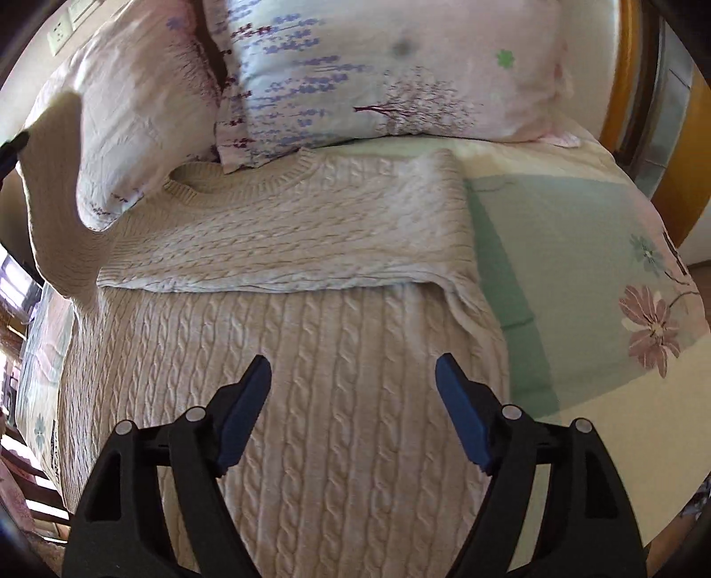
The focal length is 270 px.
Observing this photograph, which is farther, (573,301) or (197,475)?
(573,301)

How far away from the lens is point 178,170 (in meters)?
0.304

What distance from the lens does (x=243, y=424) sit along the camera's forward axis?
0.260 ft

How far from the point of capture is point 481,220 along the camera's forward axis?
0.900ft

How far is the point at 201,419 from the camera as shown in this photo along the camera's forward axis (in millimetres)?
68

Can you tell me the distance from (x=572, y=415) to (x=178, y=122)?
54.2 cm

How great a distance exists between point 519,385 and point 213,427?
21.5cm

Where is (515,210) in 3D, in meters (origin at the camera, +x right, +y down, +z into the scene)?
(0.190, -0.099, 0.278)

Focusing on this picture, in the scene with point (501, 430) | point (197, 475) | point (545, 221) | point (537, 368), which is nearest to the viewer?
point (197, 475)

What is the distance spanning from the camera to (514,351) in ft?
0.662

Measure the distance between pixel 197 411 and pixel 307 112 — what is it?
0.353m

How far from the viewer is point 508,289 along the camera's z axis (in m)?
0.233

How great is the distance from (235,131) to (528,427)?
43.1 cm

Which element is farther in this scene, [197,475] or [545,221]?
[545,221]

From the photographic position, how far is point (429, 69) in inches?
9.20

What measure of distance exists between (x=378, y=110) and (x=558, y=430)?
359mm

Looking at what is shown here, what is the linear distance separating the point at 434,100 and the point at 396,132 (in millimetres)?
71

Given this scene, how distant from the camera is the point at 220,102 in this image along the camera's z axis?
0.282 metres

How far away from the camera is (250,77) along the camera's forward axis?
252 millimetres

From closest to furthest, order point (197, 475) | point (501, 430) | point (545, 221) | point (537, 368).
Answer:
point (197, 475)
point (501, 430)
point (537, 368)
point (545, 221)

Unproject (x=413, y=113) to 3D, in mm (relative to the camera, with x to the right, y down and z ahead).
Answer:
(74, -229, 293)

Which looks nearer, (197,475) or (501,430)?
(197,475)

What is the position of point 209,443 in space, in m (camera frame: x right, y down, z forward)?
(-0.043, 0.045, 0.064)
